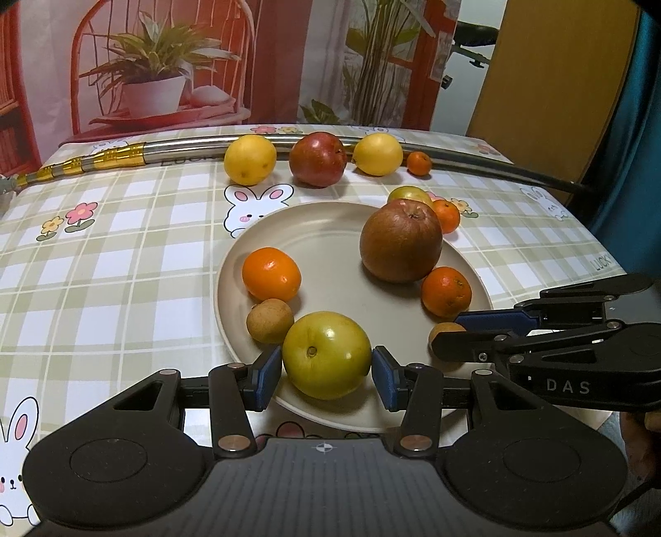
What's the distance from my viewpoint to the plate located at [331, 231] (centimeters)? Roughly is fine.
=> roughly 25cm
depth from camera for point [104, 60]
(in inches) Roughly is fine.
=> roughly 15in
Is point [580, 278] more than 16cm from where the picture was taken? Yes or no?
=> yes
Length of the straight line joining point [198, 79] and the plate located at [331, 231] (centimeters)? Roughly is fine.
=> roughly 51cm
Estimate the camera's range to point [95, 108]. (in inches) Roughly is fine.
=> roughly 17in
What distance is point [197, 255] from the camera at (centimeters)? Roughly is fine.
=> roughly 23cm
